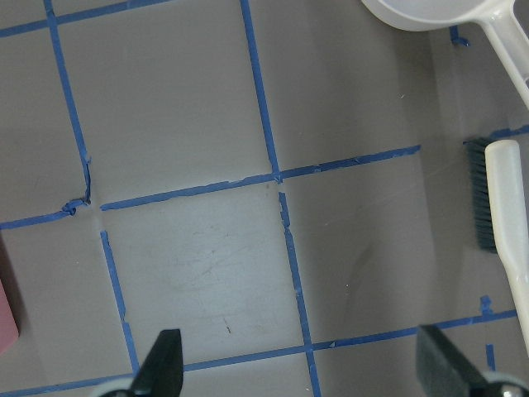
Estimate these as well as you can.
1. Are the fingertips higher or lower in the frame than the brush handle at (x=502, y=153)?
Lower.
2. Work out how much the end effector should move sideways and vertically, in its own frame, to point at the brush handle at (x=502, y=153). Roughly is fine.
26 cm to the right / 8 cm up.
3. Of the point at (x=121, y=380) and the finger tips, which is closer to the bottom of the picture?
The point at (x=121, y=380).
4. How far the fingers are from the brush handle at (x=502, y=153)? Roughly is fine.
Approximately 39 cm.
